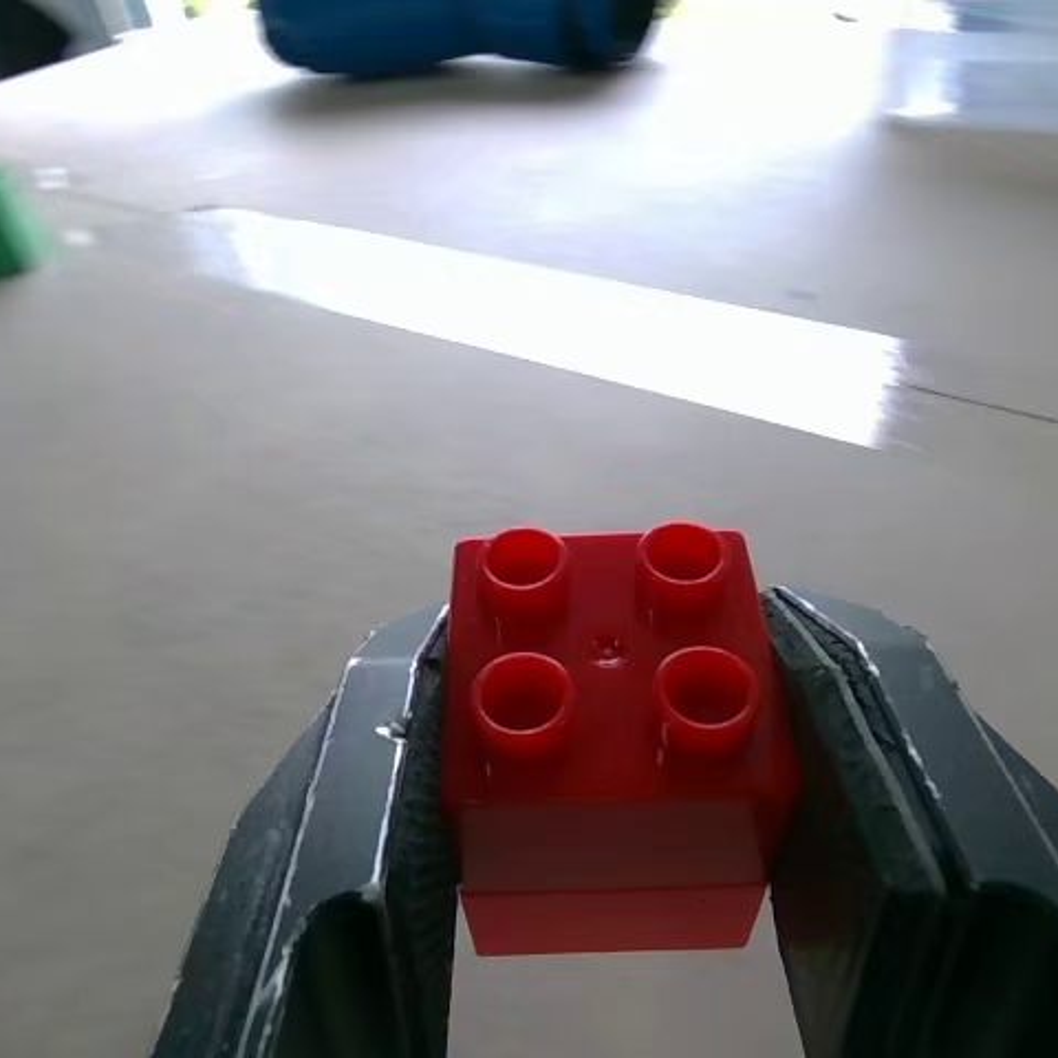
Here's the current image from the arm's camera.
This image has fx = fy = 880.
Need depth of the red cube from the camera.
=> Depth: 3.0 inches.
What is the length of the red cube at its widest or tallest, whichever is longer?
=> It's 1.6 inches long.
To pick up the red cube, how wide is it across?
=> Around 1.2 inches, I'd say.
